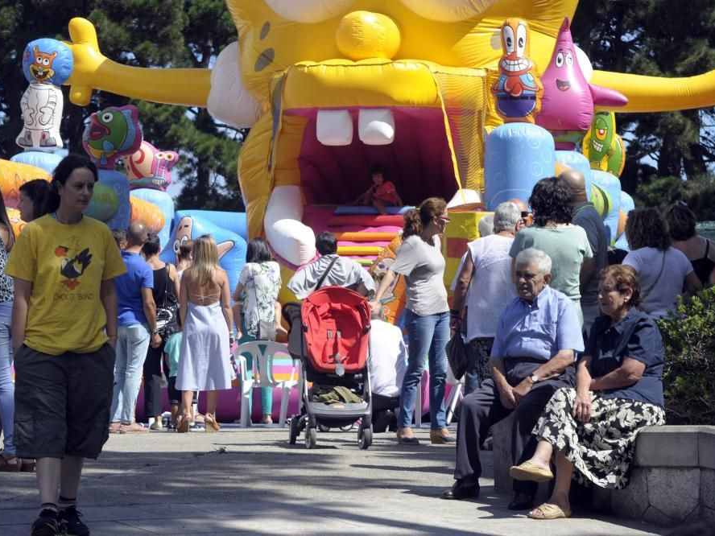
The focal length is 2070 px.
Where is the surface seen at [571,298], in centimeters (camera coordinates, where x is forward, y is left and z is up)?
(1137, -117, -17)

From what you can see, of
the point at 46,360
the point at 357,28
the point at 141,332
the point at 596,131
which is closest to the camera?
the point at 46,360

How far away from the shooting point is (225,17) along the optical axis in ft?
174

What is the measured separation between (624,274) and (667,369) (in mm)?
799

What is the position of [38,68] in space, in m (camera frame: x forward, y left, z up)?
(29.26, 4.50, 2.82)

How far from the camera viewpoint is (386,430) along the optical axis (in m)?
17.3

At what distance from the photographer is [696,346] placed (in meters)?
9.72

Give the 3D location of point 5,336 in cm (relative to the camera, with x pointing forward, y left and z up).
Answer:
(1087, 185, -36)

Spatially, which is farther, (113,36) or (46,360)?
(113,36)

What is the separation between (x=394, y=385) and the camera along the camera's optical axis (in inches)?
613

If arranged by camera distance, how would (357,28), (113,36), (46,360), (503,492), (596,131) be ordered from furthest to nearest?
(113,36) → (596,131) → (357,28) → (503,492) → (46,360)

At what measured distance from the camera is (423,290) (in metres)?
14.0

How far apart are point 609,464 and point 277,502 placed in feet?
5.24

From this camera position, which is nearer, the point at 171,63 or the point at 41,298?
the point at 41,298

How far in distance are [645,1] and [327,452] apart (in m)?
37.8

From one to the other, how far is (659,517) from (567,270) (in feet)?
8.33

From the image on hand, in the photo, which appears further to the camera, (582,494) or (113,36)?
(113,36)

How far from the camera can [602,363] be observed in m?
9.37

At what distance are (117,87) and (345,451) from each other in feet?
56.0

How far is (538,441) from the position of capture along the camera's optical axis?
9.26 m

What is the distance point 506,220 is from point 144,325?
3.82 m

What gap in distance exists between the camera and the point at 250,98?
88.4ft

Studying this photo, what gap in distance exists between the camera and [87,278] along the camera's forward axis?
8.39 m
